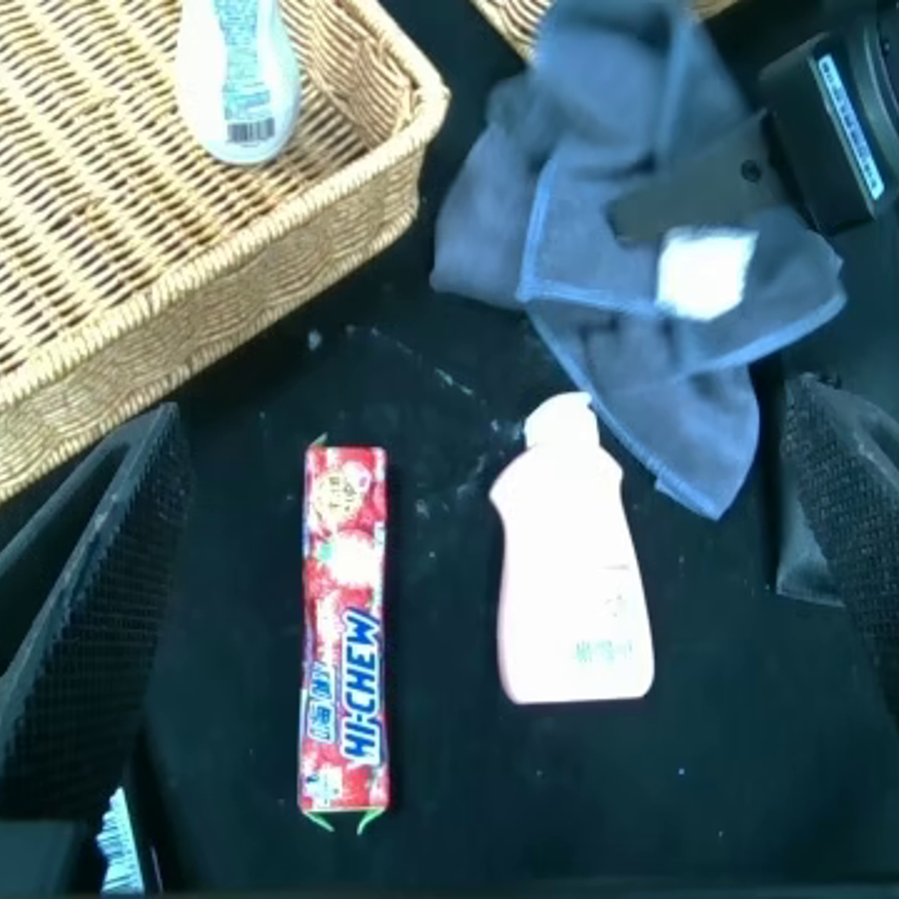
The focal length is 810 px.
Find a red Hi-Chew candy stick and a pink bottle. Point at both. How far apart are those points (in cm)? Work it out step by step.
Red Hi-Chew candy stick: at (345, 630), depth ~ 27.9 cm
Pink bottle: at (568, 588), depth ~ 28.5 cm
Difference in the image plane ~ 7.9 cm
Depth difference = 28.5 - 27.9 = 0.6 cm
Straight-line distance = sqrt(difference in the image plane**2 + depth difference**2) = sqrt(7.9**2 + 0.6**2) = 7.9 cm
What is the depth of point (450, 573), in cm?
31.0
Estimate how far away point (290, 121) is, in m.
0.334
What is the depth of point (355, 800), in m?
0.265
